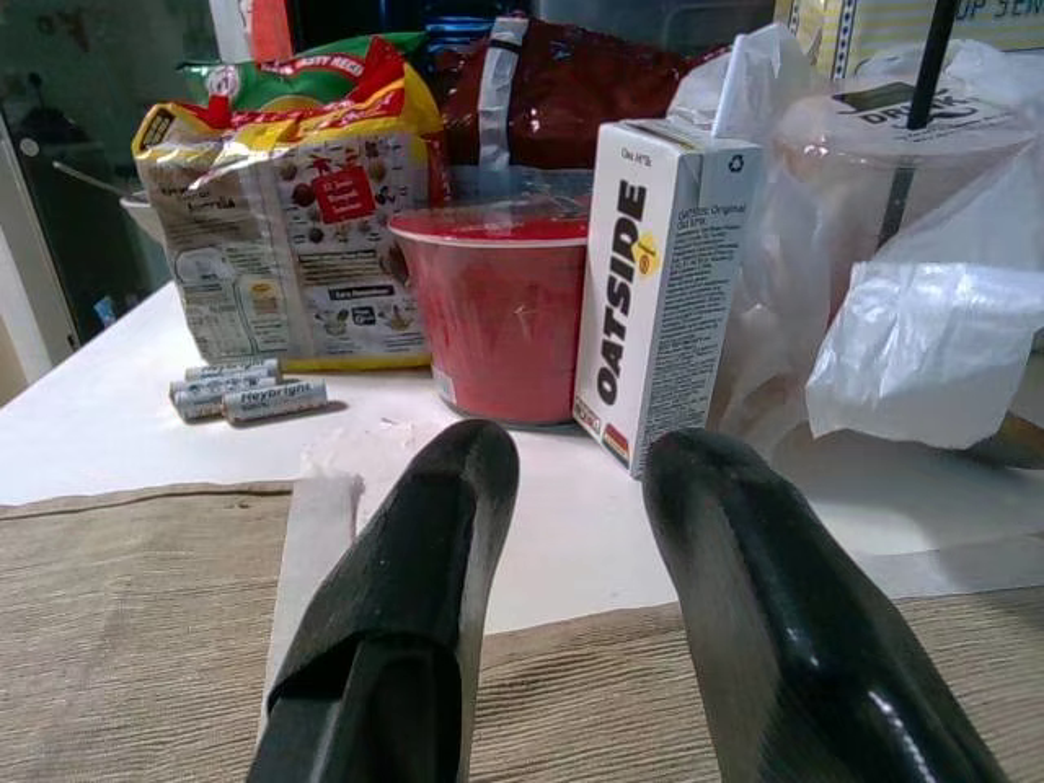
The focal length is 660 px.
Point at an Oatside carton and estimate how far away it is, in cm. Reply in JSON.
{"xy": [672, 186], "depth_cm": 19.9}
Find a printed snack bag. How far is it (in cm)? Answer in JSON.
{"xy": [273, 203], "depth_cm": 32.9}
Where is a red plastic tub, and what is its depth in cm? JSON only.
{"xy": [495, 268], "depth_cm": 26.1}
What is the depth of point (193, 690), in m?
0.165
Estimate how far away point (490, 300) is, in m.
0.270
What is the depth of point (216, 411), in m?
0.321
